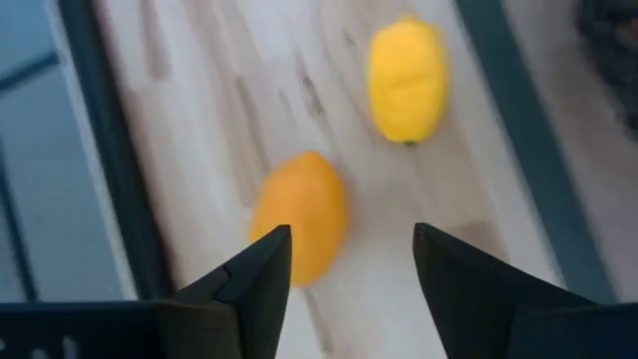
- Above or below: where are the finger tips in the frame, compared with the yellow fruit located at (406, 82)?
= Below.
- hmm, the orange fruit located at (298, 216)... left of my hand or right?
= left
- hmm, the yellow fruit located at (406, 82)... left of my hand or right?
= right
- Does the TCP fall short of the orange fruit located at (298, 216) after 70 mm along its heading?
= No.
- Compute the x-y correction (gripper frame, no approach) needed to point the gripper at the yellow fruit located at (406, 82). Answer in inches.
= right by 1.3, up by 1.9
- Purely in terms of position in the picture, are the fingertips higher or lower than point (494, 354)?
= Higher.
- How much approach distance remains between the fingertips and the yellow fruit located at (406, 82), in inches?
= 3.0
